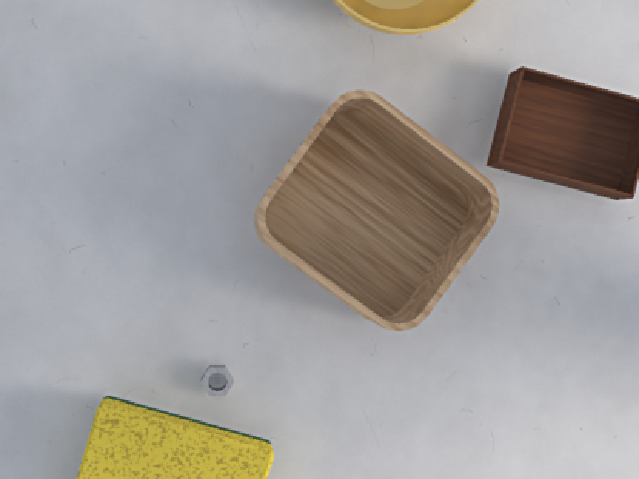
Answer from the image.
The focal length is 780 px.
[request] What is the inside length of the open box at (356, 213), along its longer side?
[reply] 9.8 cm.
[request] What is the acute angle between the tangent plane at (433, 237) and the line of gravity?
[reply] 90 deg.
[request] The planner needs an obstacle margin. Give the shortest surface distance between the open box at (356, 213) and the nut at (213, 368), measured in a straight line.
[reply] 6.8 cm.
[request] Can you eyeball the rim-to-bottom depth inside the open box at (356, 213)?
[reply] 4.0 cm.
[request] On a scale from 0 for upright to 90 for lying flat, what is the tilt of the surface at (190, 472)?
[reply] 90 deg.
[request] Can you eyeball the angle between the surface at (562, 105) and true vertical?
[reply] 90 deg.
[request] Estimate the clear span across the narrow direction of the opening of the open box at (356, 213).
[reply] 8.7 cm.
